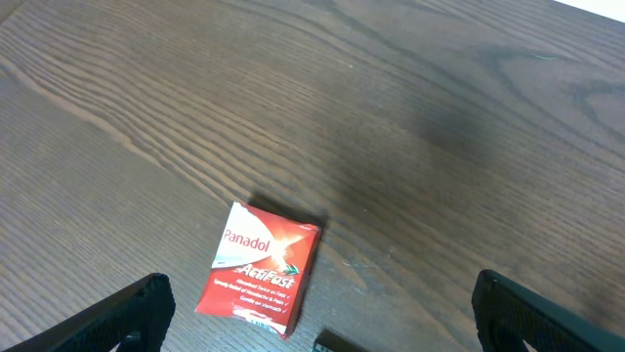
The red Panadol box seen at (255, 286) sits 14.5 cm from the gripper's fingertips.
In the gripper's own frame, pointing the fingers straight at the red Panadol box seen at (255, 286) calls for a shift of 4.2 cm left and 9.8 cm down.
